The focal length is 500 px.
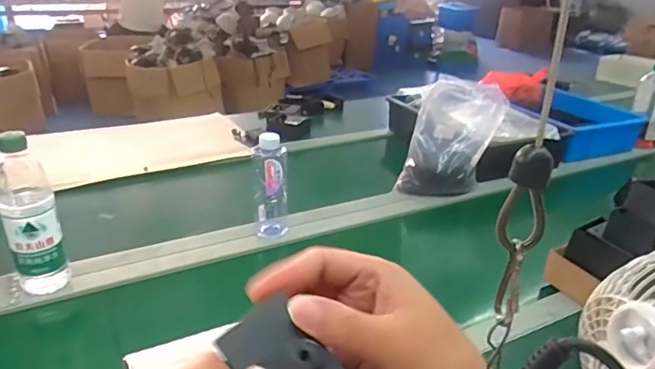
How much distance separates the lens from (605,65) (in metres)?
2.02

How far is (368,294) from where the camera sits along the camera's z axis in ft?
0.88

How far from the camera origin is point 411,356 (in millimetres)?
236

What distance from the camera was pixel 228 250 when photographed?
79.1 cm

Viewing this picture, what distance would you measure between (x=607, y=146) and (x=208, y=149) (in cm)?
98.1

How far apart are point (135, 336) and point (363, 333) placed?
718mm

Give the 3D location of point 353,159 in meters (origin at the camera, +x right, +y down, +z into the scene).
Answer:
(0.080, -0.077, 1.519)

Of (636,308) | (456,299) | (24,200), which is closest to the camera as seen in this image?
(636,308)

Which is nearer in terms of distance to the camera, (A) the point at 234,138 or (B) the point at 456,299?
(B) the point at 456,299

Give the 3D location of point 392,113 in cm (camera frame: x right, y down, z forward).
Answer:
(18.1, -19.8, 138.1)

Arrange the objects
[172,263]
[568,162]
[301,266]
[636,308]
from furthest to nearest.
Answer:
[568,162] → [172,263] → [636,308] → [301,266]

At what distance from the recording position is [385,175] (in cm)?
149.0

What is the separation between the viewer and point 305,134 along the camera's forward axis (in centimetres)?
138.3

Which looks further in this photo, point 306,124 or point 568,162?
point 306,124

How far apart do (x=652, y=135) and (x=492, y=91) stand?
60.2 centimetres

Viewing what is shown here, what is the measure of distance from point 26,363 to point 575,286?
2.601 feet

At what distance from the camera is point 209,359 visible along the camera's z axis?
0.23m

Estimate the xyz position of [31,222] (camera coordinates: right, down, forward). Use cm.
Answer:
(-38.3, 4.9, 64.4)

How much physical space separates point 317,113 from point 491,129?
0.66 metres

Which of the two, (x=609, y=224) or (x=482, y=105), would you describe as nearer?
(x=609, y=224)

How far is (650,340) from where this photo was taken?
420 mm

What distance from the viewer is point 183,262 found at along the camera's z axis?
748 millimetres

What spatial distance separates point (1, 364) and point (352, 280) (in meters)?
0.67
